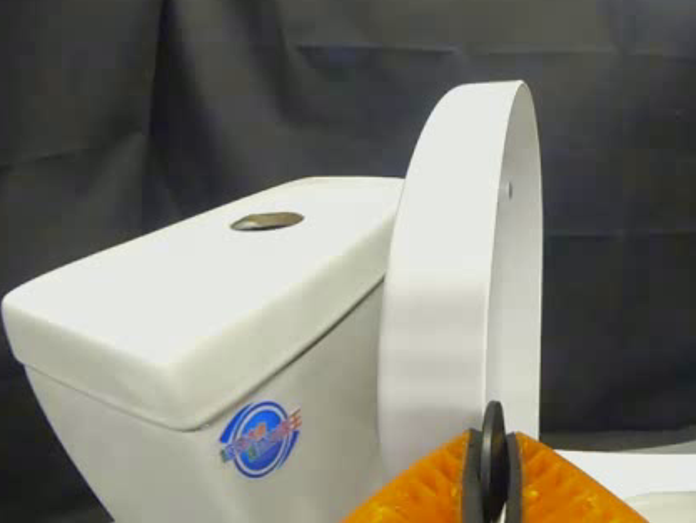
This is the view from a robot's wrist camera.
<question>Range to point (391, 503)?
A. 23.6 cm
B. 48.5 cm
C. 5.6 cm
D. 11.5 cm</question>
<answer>D. 11.5 cm</answer>
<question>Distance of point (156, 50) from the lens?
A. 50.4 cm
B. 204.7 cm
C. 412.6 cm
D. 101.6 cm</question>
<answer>D. 101.6 cm</answer>
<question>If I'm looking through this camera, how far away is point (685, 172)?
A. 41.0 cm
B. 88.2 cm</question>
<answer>B. 88.2 cm</answer>
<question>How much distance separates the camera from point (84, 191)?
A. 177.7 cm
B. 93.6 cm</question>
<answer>B. 93.6 cm</answer>
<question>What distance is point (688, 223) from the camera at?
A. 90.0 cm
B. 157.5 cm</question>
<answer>A. 90.0 cm</answer>
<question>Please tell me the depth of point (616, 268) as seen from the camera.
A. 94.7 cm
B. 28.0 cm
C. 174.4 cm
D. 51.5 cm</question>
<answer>A. 94.7 cm</answer>
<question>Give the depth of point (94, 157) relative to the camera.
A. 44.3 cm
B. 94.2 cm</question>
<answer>B. 94.2 cm</answer>
